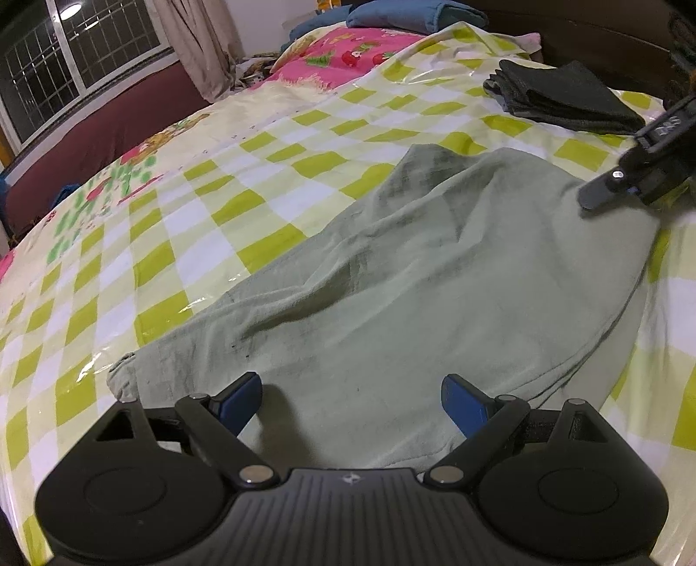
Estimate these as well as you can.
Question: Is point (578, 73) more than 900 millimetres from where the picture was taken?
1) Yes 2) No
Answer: 2

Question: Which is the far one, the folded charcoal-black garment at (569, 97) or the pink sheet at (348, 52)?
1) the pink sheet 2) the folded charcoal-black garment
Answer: 1

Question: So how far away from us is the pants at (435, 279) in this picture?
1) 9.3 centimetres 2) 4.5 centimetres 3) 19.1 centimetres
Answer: 3

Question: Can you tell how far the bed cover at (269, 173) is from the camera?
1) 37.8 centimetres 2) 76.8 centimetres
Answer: 1

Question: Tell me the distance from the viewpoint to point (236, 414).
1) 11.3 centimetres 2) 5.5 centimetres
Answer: 1

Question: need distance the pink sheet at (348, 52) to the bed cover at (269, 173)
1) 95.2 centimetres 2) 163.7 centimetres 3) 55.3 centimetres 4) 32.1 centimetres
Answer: 3

